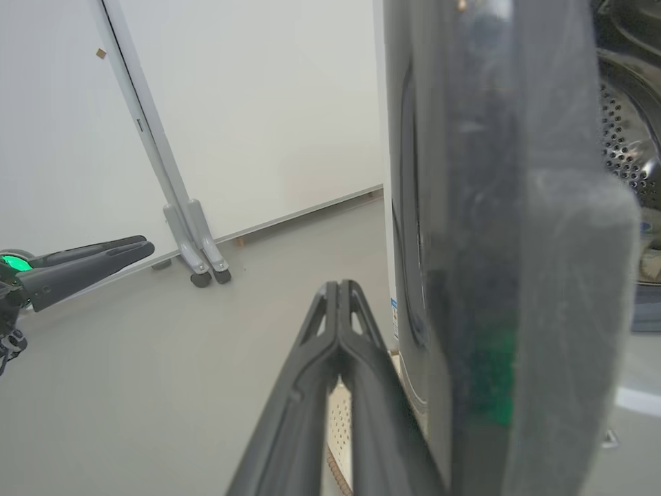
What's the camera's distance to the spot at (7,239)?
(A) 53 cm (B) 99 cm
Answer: (B) 99 cm
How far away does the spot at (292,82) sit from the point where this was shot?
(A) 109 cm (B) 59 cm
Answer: (A) 109 cm
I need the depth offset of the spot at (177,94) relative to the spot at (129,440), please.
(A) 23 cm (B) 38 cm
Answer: (B) 38 cm
